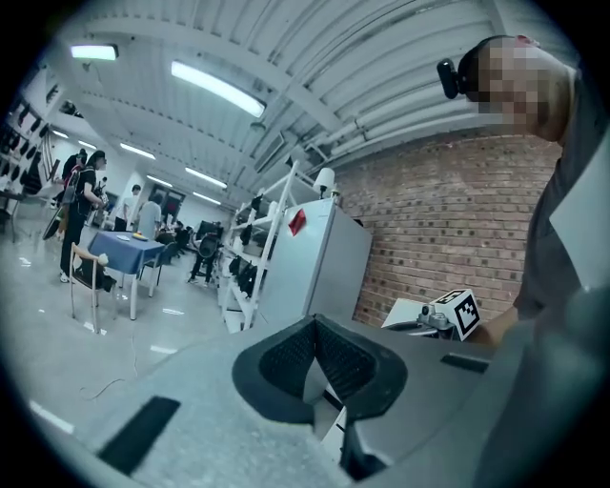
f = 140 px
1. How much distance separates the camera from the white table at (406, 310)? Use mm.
Roughly 425 mm
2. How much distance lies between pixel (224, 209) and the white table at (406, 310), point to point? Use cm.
Roughly 627.1 cm
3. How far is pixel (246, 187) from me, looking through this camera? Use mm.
Roughly 4159 mm
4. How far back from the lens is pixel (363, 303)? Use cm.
Roughly 105.9 cm
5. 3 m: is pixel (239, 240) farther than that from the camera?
No
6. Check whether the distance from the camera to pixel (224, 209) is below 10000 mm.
Yes
